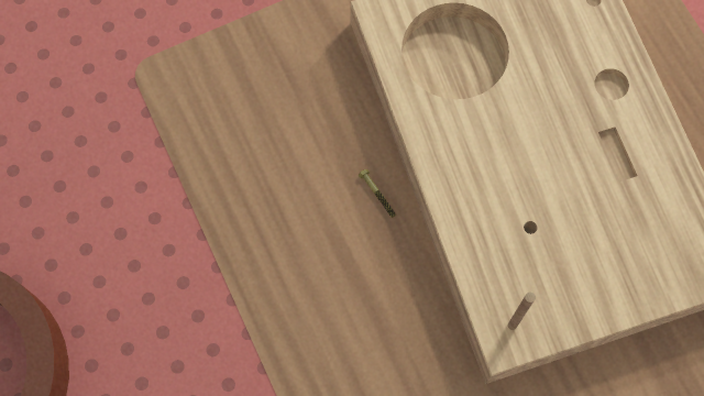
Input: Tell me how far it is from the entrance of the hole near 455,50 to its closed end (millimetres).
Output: 14 millimetres
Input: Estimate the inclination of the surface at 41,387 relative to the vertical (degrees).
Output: 90 degrees
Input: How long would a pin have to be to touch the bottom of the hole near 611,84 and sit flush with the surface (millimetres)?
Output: 5 millimetres
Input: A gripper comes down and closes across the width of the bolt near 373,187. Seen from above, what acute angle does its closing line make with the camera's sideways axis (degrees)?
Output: 32 degrees
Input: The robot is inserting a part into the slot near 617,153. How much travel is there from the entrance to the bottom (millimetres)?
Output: 3 millimetres
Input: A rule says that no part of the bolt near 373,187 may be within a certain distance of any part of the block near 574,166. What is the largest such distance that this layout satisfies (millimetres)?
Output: 12 millimetres
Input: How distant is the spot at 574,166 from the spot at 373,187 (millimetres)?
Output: 94 millimetres
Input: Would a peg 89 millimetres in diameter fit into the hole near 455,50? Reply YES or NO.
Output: NO
